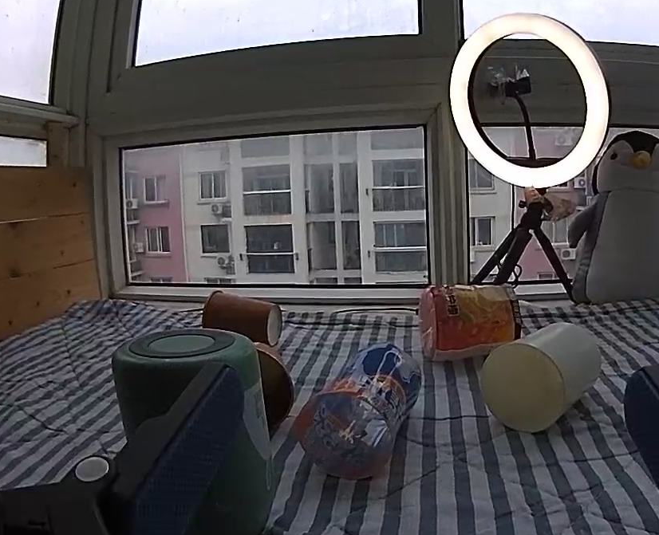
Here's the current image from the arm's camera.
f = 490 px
**i need the depth for the cream cup at (x=541, y=375)
Tell me briefly.**
341mm or so.

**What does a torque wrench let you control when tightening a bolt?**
How much torque is applied

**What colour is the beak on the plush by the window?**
Yellow-orange

**Could you check which is nearer to the camera, the spot at (x=470, y=320) or pixel (x=615, y=232)? Answer in a sentence.**
That's the spot at (x=470, y=320).

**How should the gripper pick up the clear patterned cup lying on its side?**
Grip it lightly across its sides, since the thin clear wall could crush or slip.

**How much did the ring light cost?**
I can't tell its price from a photo.

